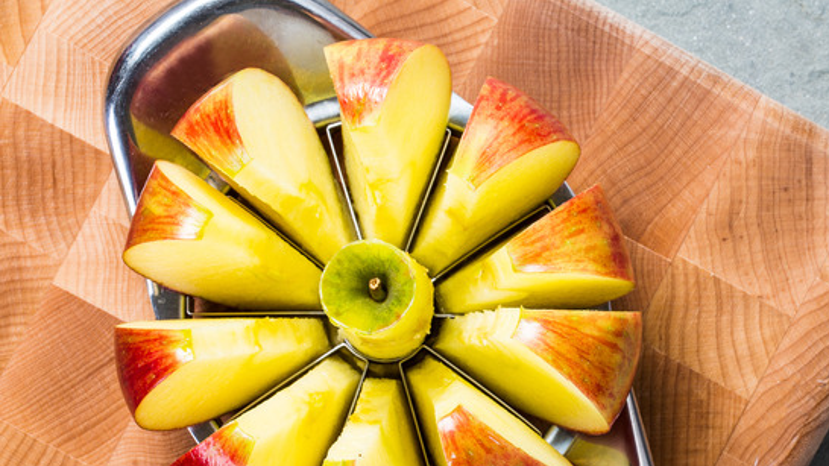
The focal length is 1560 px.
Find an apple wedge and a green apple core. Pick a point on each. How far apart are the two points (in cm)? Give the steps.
Apple wedge: at (550, 360), depth ≈ 34.2 cm
Green apple core: at (378, 299), depth ≈ 33.9 cm
Offset across the image ≈ 3.9 cm
Depth offset = 34.2 − 33.9 = 0.3 cm
Straight-line distance = √(offset across the image² + depth offset²) = √(3.9² + 0.3²) = 3.9 cm
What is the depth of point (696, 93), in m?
0.411
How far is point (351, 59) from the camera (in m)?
0.350
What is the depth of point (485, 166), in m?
0.348
